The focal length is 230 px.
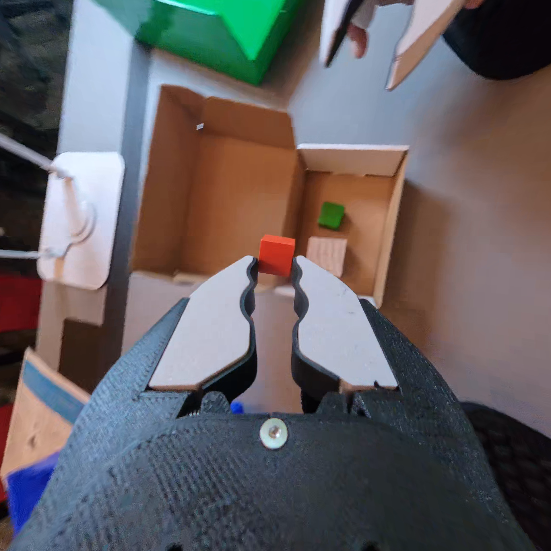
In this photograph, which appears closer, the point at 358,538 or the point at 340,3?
the point at 358,538

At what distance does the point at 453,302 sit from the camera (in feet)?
0.802

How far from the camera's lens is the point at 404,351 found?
73mm

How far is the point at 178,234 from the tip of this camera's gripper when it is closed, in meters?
0.129

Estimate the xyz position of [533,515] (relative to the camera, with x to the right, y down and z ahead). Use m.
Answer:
(0.230, 0.214, 0.206)

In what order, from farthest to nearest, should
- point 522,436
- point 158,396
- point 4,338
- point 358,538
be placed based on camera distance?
point 4,338 > point 522,436 > point 158,396 > point 358,538

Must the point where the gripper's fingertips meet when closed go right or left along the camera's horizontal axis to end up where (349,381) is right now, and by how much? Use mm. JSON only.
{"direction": "right", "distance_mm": 21}

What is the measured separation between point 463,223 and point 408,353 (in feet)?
0.806

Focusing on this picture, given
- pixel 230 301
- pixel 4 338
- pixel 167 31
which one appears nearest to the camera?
pixel 230 301

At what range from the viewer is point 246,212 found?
239 mm

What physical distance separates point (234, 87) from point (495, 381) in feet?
1.552

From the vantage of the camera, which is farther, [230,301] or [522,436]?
[522,436]

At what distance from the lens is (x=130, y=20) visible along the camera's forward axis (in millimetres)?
322

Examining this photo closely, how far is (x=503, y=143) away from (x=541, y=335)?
0.640ft

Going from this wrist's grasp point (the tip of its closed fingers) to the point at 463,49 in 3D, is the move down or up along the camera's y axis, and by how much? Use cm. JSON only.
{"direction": "up", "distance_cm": 22.6}

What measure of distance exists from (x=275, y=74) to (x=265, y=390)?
0.417 meters

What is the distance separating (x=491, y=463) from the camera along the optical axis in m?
0.216

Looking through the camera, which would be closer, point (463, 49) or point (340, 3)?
point (340, 3)

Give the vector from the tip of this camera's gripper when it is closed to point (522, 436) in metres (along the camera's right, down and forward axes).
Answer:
(0.226, 0.157, 0.068)

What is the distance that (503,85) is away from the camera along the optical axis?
0.778 ft

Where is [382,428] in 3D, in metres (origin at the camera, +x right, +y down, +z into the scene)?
(0.024, 0.034, 0.051)

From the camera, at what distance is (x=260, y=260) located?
0.137 meters

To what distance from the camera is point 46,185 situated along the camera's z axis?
142.2 cm

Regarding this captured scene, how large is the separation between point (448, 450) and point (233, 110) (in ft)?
0.814

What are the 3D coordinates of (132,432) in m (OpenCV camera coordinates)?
(-0.033, 0.036, 0.053)

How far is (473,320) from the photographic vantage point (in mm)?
239

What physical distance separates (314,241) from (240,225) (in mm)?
80
